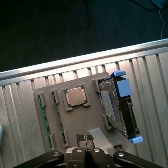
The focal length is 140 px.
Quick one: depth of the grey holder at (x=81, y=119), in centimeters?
36.4 centimeters

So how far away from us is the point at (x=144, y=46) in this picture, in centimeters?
39.7 centimeters

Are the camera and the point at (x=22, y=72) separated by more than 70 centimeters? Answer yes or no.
no

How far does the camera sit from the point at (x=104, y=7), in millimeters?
1291 millimeters

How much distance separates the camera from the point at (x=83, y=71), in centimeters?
38.0 centimeters

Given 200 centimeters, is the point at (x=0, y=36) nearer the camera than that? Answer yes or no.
yes

